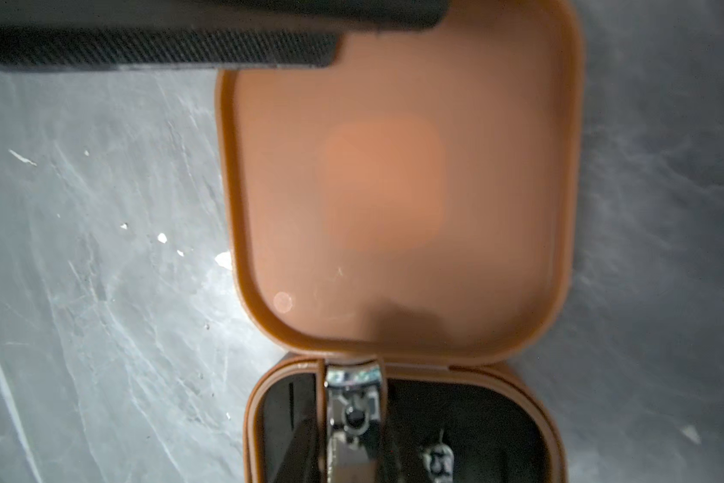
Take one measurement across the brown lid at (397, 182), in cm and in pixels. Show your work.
Physical size ≈ 12.2 cm
Edges: (225, 182), (576, 182)
Size in pixels = 576 - 225 = 351 px
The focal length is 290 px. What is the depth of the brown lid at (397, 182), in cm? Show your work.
Distance = focal length × physical size / size in pixels = 290 × 12.2 / 351 = 10.1 cm
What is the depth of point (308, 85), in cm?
10.1
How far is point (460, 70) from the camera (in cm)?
9.4
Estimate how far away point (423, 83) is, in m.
0.095
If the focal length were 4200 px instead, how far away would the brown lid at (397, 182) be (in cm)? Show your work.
Distance = focal length × physical size / size in pixels = 4200 × 12.2 / 351 = 146.0 cm
